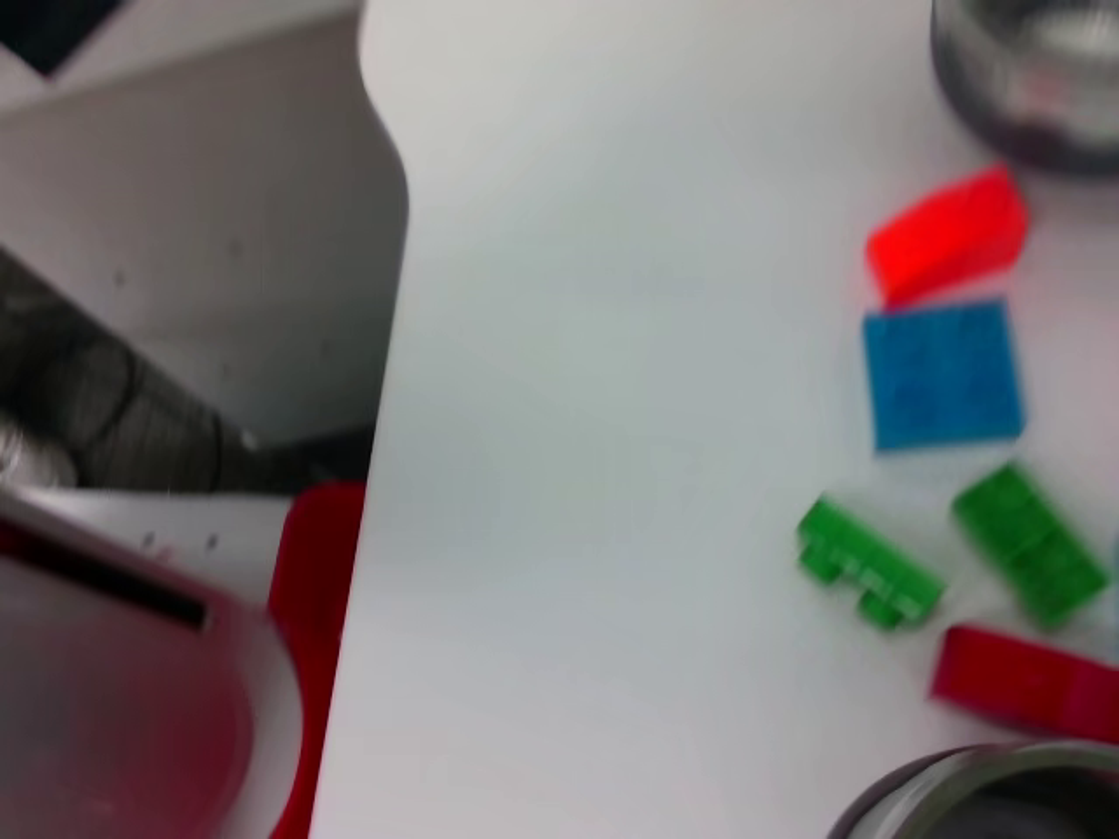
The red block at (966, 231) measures 2.1 centimetres across.
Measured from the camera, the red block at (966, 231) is 24.0 centimetres away.
